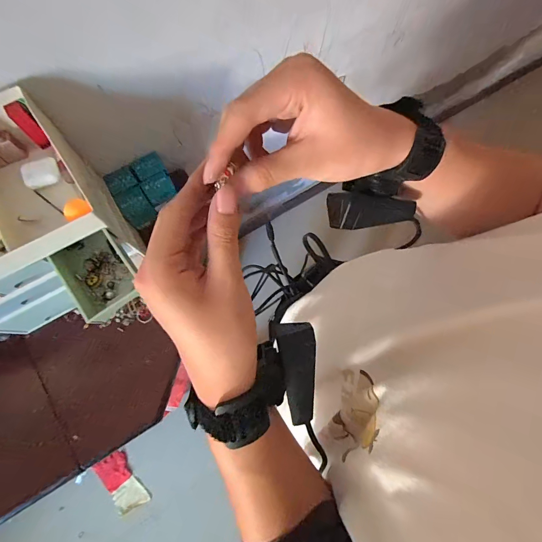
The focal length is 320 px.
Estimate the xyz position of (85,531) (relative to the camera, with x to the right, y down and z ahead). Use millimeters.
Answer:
(-656, 921, 1149)

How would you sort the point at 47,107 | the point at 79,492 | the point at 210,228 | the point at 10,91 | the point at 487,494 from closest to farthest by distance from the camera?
1. the point at 487,494
2. the point at 210,228
3. the point at 10,91
4. the point at 47,107
5. the point at 79,492

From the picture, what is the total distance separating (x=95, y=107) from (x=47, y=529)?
1361 mm

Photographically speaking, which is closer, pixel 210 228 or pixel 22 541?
pixel 210 228

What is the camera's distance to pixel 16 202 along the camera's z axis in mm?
507

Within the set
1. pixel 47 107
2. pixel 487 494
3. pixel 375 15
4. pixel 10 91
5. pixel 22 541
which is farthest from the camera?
pixel 22 541

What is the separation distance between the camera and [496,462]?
14.0cm

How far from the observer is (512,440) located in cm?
14.1

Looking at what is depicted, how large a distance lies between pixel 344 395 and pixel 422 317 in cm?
11.0

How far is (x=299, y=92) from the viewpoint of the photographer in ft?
0.595

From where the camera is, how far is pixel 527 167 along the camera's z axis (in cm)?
26.1

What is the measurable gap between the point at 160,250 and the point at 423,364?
17.5 centimetres

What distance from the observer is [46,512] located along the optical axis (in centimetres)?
114.4

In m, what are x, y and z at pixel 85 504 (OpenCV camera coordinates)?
(-0.686, 0.863, 1.201)

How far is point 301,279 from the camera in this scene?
520mm

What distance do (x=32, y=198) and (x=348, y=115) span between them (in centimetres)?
51.4

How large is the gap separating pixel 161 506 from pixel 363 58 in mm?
1675

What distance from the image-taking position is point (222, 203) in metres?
0.192

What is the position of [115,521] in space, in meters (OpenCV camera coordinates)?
(-0.574, 0.921, 1.195)

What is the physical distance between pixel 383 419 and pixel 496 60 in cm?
185.4

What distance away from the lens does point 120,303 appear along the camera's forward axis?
0.513 m

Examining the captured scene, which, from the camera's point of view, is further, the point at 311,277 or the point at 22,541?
the point at 22,541

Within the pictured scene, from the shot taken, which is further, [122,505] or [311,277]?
[122,505]
